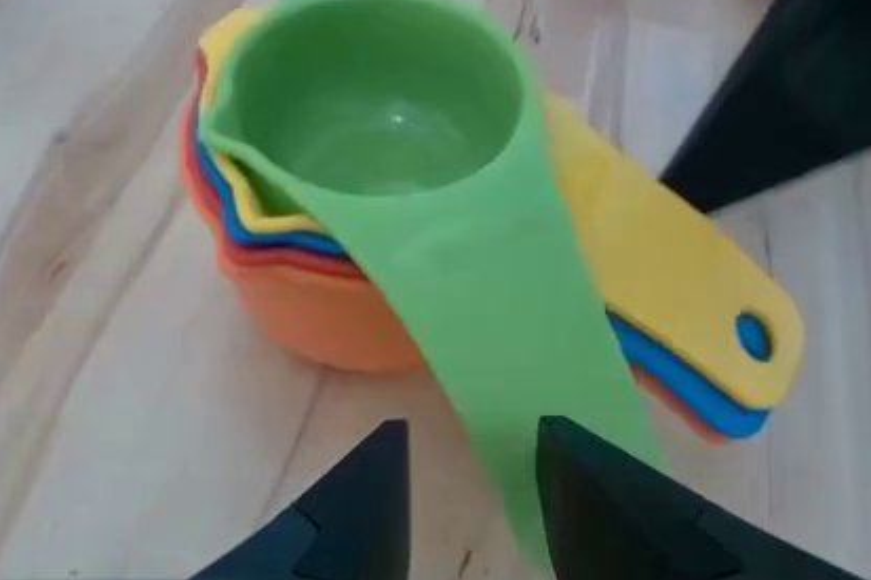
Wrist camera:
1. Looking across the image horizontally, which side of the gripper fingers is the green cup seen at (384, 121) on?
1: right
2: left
2
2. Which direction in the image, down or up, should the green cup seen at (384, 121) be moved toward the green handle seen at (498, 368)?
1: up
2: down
2
